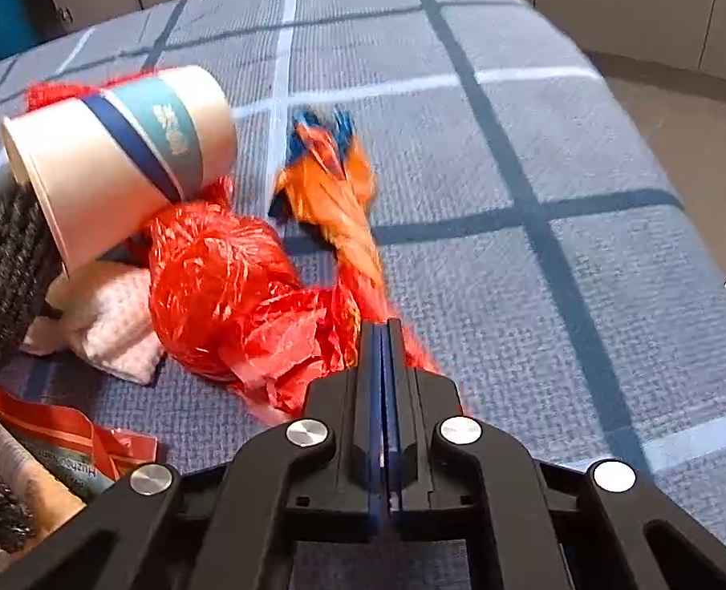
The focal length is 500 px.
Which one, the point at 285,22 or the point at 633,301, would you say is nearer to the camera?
the point at 633,301

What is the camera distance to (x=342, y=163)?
0.196 m

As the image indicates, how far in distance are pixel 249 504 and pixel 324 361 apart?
7.0 cm

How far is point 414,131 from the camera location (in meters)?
0.231

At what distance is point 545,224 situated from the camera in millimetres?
187

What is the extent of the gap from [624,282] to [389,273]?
0.089m

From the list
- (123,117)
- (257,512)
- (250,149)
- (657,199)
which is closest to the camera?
(257,512)

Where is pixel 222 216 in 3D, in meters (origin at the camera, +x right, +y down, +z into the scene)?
(-0.050, -0.027, 0.171)

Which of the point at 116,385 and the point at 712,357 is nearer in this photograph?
the point at 712,357

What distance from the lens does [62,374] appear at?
175 millimetres

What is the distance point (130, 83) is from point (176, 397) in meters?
0.120

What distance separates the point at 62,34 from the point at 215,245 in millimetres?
2086

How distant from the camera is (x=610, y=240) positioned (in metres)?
0.177

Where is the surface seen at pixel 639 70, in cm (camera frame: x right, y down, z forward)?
(67.6, -51.9, 97.1)

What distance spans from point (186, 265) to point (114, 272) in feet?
0.166

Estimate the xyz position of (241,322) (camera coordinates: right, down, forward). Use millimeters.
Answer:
(-35, 9, 142)

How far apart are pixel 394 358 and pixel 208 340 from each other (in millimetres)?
66

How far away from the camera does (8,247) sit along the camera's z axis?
127 millimetres

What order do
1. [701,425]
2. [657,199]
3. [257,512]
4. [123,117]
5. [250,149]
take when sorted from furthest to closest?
[250,149] > [657,199] > [123,117] > [701,425] > [257,512]

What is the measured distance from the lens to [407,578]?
0.122 meters

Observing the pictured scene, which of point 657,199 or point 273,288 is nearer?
point 273,288

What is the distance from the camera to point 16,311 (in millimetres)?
127

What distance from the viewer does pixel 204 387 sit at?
167 millimetres
